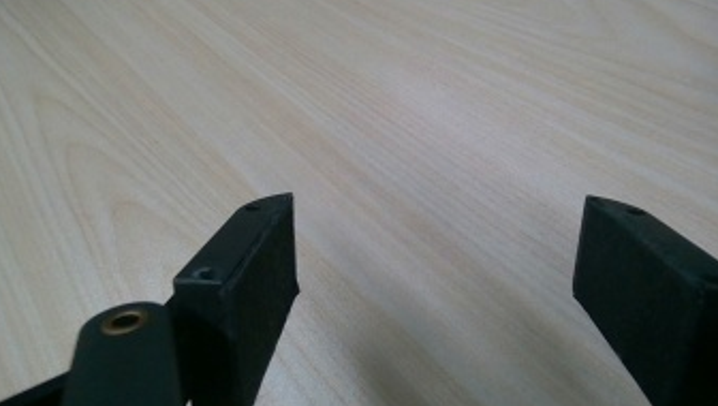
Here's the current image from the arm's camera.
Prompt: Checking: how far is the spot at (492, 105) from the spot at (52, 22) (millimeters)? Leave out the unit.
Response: 225

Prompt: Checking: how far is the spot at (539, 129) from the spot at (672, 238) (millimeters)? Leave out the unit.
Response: 79

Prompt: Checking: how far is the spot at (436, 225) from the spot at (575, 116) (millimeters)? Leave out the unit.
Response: 59

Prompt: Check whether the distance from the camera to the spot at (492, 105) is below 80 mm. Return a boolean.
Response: False

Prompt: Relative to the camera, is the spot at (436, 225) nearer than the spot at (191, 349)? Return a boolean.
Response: False

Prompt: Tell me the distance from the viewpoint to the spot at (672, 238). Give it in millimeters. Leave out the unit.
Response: 73

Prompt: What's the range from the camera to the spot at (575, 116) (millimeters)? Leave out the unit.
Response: 145

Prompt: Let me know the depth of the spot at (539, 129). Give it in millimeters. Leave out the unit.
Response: 146

